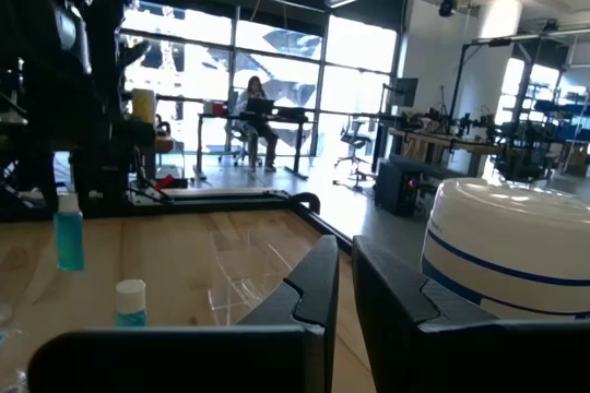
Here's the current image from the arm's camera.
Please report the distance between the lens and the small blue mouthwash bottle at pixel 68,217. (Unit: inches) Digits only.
15.4
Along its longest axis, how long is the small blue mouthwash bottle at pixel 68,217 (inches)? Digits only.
3.5
